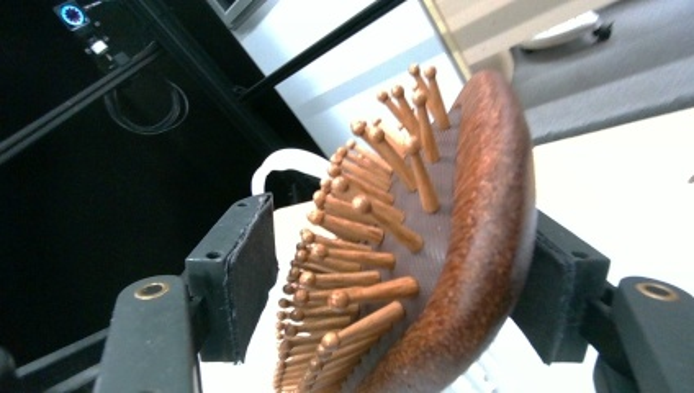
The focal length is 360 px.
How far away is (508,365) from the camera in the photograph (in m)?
0.156

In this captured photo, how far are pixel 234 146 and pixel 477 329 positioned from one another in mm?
1506

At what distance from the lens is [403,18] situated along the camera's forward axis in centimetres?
119.7

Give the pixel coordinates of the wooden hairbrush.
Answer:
[457,246]

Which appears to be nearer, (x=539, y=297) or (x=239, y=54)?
(x=539, y=297)

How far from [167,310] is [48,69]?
140.2 cm

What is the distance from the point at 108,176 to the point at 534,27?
4.781ft

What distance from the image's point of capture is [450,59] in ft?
4.069

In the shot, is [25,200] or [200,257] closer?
[200,257]

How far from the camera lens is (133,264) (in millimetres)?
1201

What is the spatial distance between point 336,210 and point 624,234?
20.7 centimetres

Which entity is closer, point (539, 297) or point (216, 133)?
point (539, 297)

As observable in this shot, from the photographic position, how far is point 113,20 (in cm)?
117.5

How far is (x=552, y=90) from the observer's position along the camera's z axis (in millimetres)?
1383

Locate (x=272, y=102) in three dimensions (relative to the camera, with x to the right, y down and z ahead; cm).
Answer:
(-28.1, -35.8, 135.8)

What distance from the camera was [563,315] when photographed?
0.237 ft

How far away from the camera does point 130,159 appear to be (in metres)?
1.229

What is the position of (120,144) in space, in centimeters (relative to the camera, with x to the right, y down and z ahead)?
(-77.5, -17.5, 121.2)
